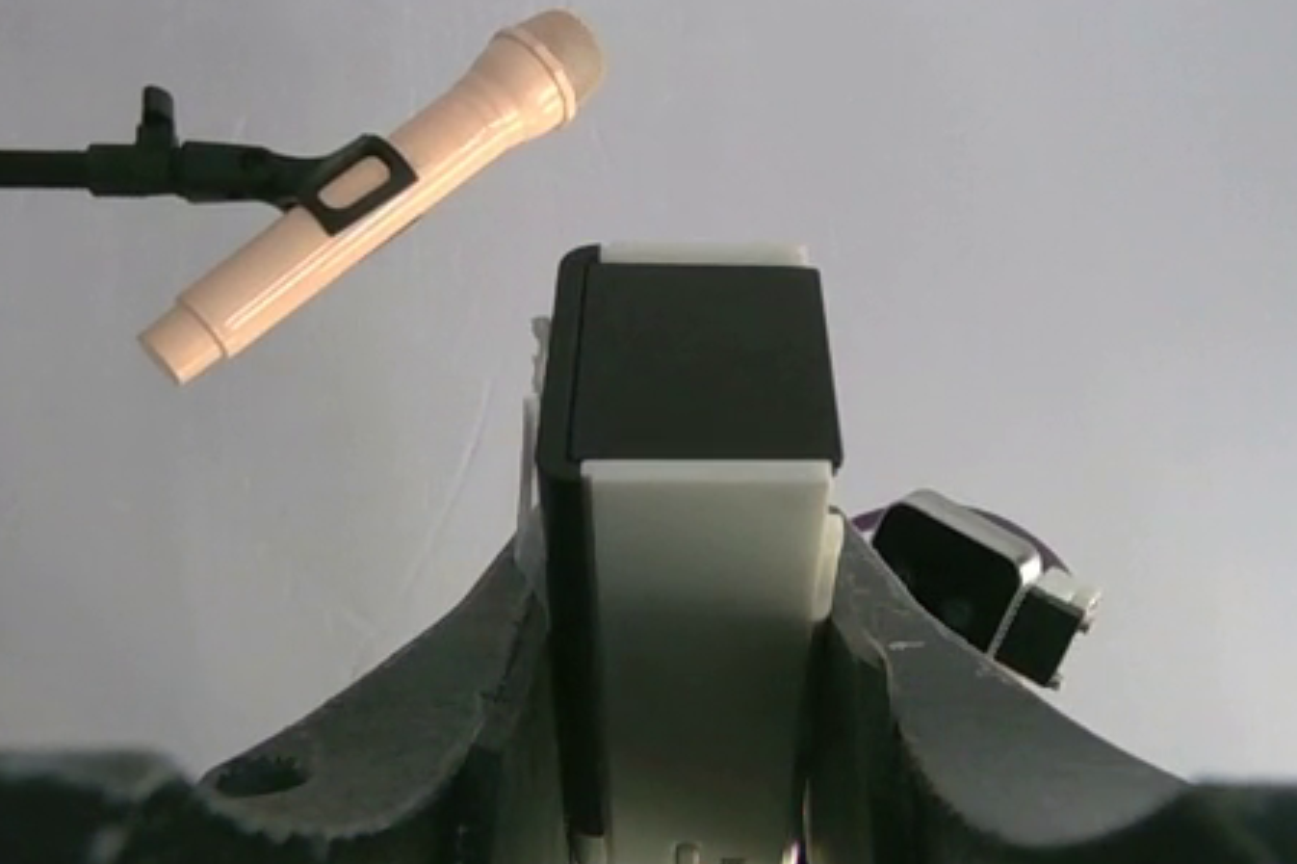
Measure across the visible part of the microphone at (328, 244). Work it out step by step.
True size: about 23.0 cm
Opposite edges: (171, 375), (588, 31)
Apparent size = sqrt((588 - 171)^2 + (375 - 31)^2) = 541 px
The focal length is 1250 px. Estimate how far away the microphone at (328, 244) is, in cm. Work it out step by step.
Depth = focal length * true size / apparent size = 1250 * 23.0 / 541 = 53.1 cm
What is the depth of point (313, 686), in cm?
73.1
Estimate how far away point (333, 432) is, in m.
0.728
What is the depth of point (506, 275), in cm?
74.3
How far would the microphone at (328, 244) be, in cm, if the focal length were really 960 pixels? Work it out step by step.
Depth = focal length * true size / apparent size = 960 * 23.0 / 541 = 40.8 cm
